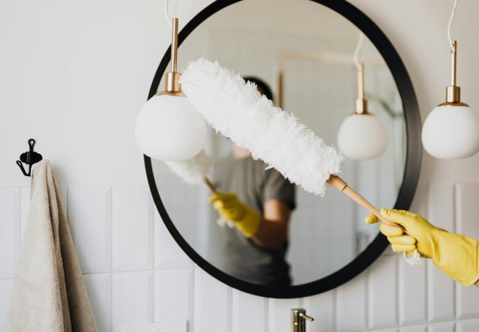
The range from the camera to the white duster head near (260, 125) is 1.258 m.
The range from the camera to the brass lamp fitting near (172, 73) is 1.267 m.
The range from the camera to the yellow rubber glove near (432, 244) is 1.394 m.
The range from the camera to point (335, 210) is 1.648 m.
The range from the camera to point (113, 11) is 1.508 m.
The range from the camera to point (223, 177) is 1.556 m.
